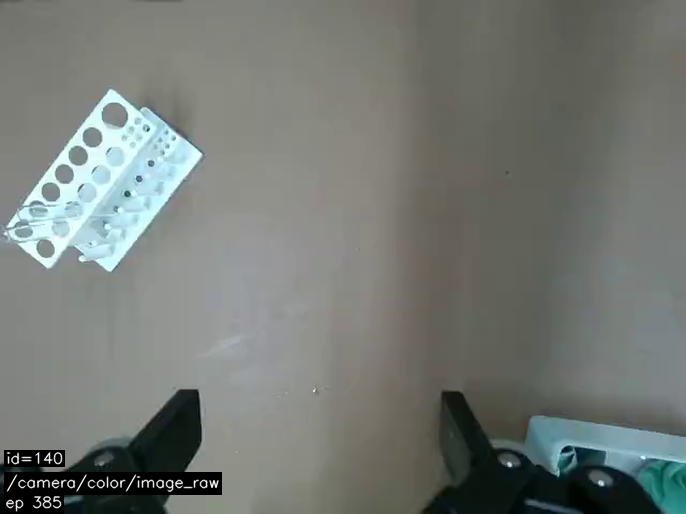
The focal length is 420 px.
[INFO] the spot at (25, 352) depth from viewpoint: 623 millimetres.
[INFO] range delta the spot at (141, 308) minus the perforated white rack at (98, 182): 123 millimetres.
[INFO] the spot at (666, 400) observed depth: 636 millimetres.
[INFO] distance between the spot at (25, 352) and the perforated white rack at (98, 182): 326 millimetres.
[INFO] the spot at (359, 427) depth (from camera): 642 millimetres.
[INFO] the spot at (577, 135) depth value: 581 millimetres.
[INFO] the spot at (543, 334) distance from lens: 622 millimetres.
